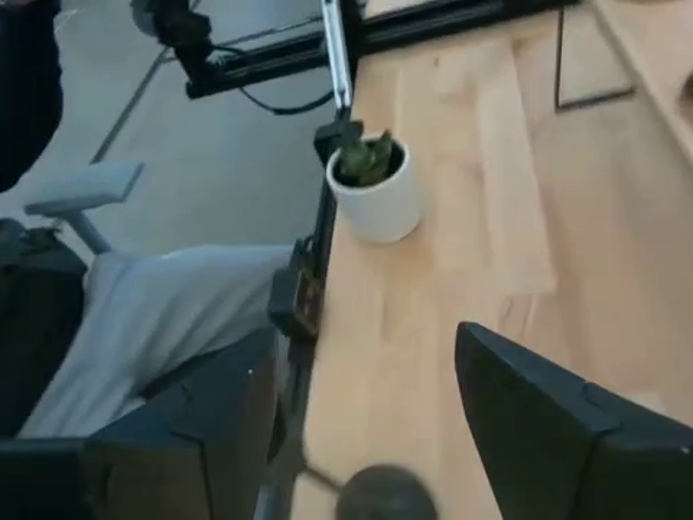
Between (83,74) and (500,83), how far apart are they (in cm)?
369.0

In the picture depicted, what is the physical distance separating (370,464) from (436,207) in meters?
0.243

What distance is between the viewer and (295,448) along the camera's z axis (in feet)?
1.171

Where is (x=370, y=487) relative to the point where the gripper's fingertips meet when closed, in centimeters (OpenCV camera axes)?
(1.0, 13.6, 20.8)

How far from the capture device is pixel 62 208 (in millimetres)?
808

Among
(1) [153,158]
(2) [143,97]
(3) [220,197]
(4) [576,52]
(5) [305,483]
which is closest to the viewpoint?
(5) [305,483]

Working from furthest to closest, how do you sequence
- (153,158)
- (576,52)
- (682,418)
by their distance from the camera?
(153,158) → (576,52) → (682,418)

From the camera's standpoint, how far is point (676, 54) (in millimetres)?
274

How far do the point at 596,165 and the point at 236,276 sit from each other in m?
0.557

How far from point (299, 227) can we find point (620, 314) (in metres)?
1.403

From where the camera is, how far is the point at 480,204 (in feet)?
1.458

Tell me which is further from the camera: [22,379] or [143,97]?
[143,97]

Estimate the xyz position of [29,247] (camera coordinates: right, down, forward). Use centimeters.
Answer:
(-52.7, -2.0, 74.9)

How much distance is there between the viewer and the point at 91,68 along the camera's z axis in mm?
3354

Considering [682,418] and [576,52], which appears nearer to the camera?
[682,418]

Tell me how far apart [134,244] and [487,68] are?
1.747 meters

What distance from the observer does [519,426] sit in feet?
0.265

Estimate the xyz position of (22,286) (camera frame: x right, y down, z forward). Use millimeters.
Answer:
(-472, 39, 655)

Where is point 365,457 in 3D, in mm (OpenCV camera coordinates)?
(14, 143, 338)

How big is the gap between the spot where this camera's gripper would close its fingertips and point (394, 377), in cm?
27.0

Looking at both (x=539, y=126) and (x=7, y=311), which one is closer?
(x=539, y=126)

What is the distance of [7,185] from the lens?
2.413 ft

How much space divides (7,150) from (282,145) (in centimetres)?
141.2

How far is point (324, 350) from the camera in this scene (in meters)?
0.402

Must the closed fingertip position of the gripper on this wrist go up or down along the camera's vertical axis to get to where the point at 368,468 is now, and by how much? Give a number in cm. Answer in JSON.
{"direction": "down", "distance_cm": 12.7}

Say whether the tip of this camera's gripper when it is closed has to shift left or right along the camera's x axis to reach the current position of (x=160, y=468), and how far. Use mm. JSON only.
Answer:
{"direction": "left", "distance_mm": 23}

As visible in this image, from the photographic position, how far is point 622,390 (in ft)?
1.034
